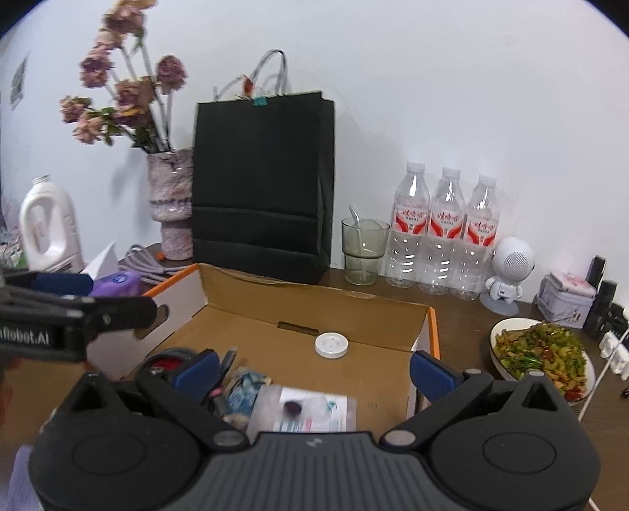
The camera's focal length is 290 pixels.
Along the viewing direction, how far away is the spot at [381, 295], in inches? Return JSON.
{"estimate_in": 20.1}
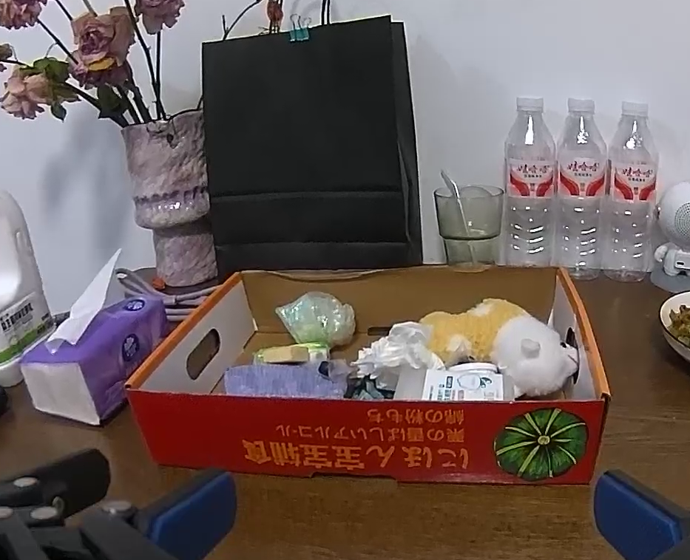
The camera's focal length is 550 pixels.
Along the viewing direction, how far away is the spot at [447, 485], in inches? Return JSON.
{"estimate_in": 13.6}
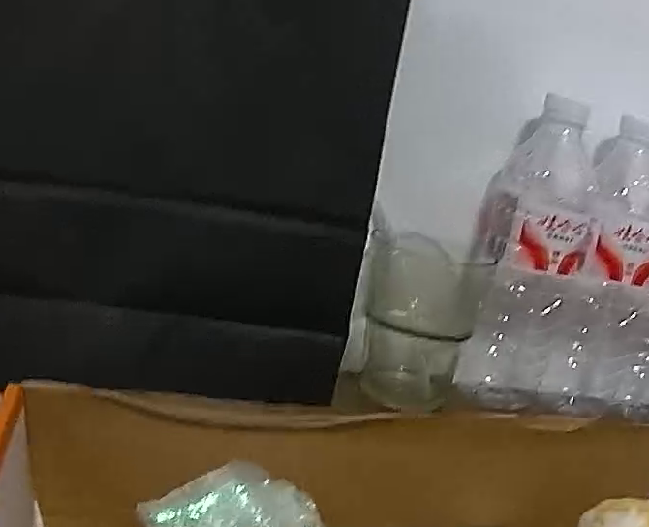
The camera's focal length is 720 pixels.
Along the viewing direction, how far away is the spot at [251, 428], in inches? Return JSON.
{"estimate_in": 11.2}
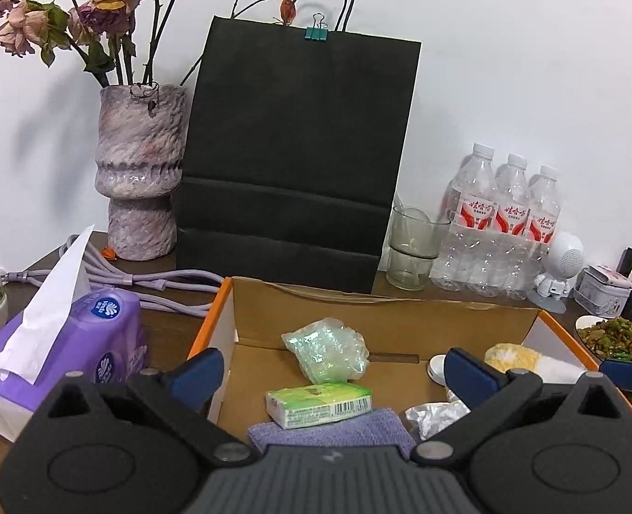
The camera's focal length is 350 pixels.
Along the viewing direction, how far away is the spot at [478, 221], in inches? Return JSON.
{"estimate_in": 18.3}
